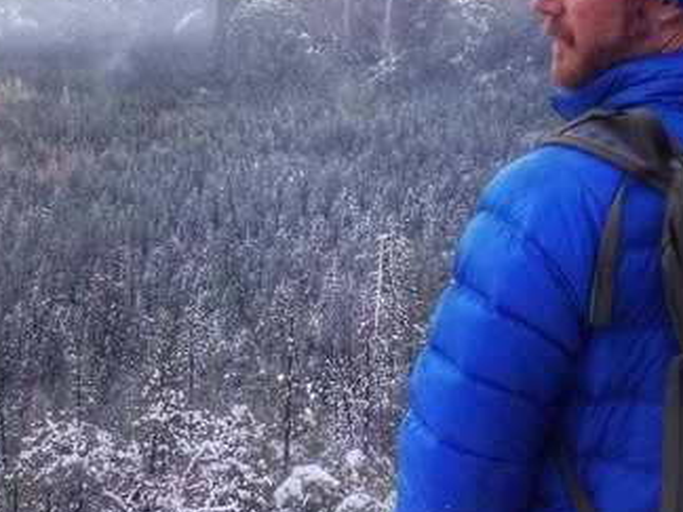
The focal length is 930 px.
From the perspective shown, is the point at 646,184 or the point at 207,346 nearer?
the point at 646,184

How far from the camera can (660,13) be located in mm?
2130

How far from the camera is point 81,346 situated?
7336cm

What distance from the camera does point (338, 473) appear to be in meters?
21.2

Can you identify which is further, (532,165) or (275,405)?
(275,405)

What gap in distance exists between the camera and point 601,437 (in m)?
2.01

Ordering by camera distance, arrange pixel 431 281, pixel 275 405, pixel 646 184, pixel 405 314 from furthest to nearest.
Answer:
1. pixel 431 281
2. pixel 405 314
3. pixel 275 405
4. pixel 646 184

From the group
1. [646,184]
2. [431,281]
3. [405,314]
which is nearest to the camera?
[646,184]

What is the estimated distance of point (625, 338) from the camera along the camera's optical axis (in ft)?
6.41

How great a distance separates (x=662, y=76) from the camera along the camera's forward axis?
2.06 m

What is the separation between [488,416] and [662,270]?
43 cm

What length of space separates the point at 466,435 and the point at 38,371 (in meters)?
76.5

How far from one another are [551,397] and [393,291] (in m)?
49.6

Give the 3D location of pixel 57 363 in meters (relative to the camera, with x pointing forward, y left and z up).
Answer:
(76.47, 23.82, -9.03)

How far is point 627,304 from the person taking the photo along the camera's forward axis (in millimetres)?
1921

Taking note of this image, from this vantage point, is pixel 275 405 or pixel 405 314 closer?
pixel 275 405

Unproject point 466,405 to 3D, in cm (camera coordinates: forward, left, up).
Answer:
(198, -23, -29)

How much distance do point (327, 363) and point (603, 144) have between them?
209 feet

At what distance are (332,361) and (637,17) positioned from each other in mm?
63794

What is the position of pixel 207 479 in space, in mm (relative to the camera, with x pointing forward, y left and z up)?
(21843, 3166, -5045)

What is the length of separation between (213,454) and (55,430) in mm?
8771

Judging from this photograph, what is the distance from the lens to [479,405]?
1.97 m

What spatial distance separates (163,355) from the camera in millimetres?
37388
